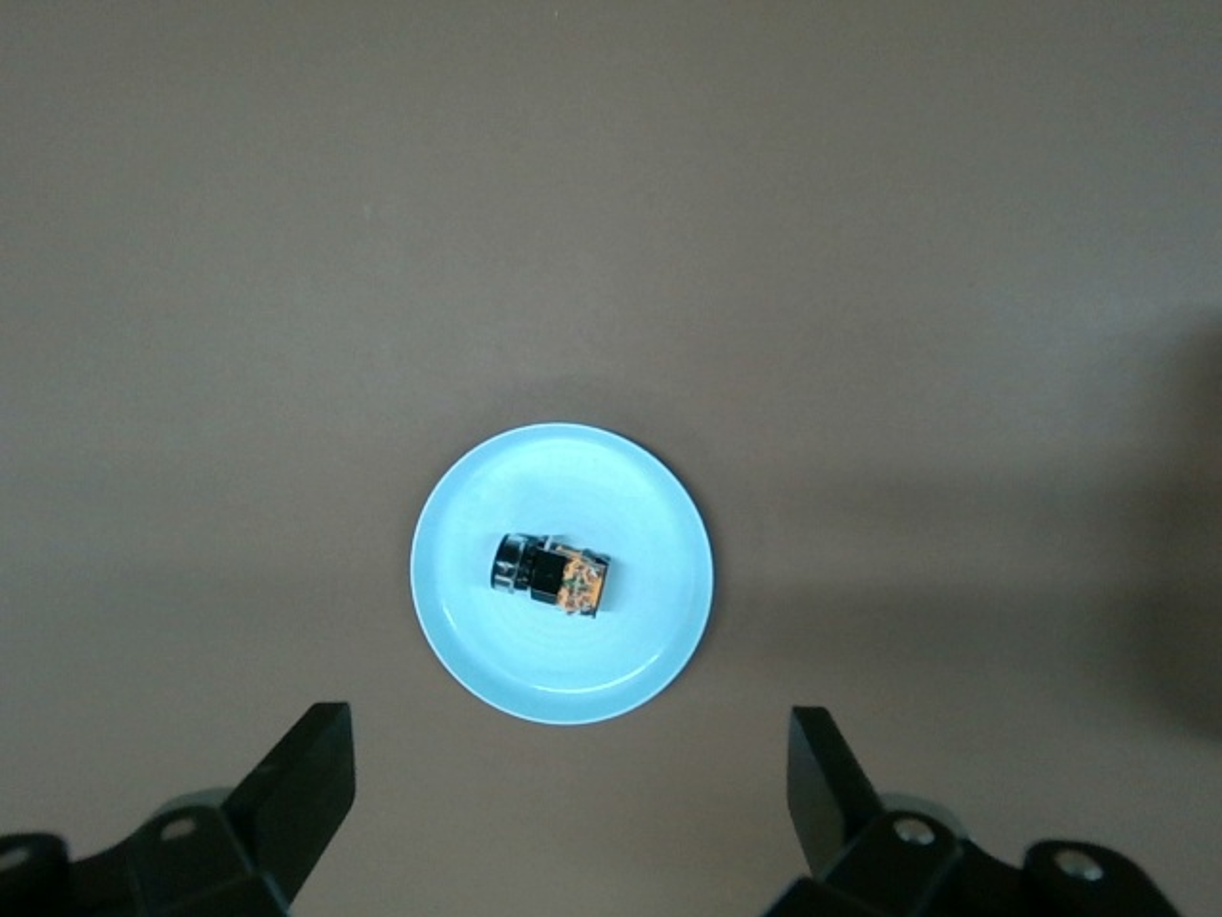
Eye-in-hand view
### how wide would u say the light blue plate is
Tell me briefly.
Measured across, the light blue plate comes to 19 centimeters.

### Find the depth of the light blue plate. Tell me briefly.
Relative to the camera, the light blue plate sits at a depth of 46 centimeters.

